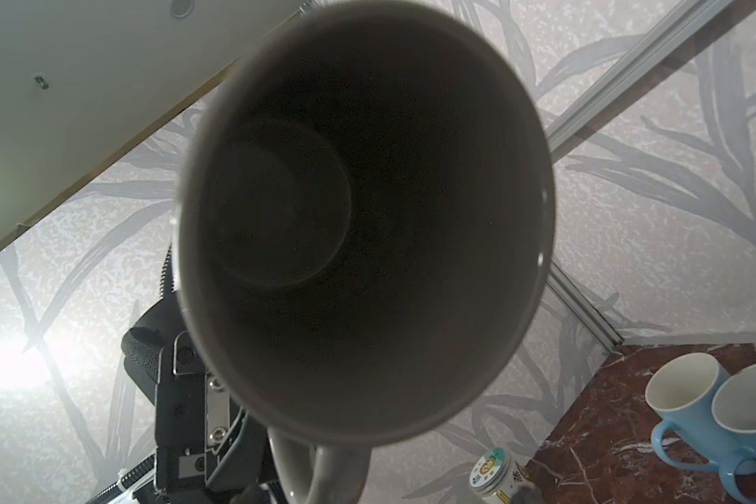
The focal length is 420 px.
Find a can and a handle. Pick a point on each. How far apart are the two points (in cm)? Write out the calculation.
Can: pixel (495, 477), depth ≈ 65.4 cm
Handle: pixel (664, 425), depth ≈ 45.4 cm
Difference across the image ≈ 19.7 cm
Depth difference = 65.4 - 45.4 = 20.0 cm
Straight-line distance = √(difference across the image² + depth difference²) = √(19.7² + 20.0²) = 28.1 cm
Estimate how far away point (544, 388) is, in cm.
86.8
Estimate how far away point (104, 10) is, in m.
1.371
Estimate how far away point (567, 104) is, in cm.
60.4
